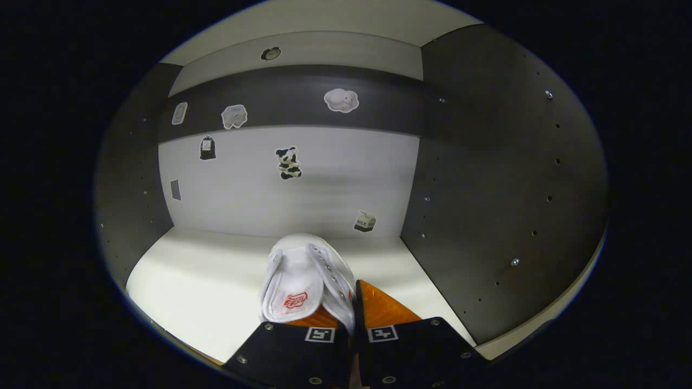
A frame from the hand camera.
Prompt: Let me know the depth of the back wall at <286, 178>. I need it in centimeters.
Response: around 26.2 centimeters

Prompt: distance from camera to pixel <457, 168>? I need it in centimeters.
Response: around 17.7 centimeters

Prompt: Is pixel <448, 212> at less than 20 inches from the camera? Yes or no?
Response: yes

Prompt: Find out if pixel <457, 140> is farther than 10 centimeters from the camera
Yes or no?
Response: yes

